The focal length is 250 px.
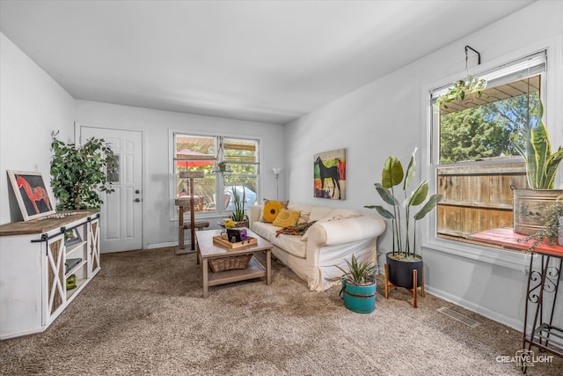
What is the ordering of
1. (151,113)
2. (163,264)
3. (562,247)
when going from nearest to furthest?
1. (562,247)
2. (163,264)
3. (151,113)

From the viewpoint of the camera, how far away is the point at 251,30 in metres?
2.15

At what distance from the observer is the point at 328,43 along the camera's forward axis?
2346 millimetres

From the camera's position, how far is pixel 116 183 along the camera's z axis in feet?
13.4

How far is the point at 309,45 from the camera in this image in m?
2.38

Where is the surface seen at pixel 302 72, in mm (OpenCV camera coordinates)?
(246, -1369, 2957)

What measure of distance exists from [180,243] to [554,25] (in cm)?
479

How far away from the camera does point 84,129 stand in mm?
3920

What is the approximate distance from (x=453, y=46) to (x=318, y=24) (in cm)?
134

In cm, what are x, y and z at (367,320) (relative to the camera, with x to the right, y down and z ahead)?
(71, 110, 206)

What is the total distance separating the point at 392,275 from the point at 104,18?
11.0ft

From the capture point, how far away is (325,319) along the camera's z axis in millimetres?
2082

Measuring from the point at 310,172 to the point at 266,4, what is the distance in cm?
299

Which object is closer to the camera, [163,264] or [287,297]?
[287,297]

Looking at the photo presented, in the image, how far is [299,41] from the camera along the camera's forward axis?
2.32 metres

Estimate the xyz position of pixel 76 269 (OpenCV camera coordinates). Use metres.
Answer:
(-2.10, 0.83, 2.56)

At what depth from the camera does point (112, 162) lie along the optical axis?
3.49 m

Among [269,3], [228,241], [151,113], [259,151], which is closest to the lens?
[269,3]

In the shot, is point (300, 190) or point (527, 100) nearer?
point (527, 100)

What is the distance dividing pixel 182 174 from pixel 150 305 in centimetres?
228

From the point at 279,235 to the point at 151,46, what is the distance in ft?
8.33

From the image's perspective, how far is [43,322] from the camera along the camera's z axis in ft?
6.33

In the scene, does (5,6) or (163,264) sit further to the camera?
(163,264)
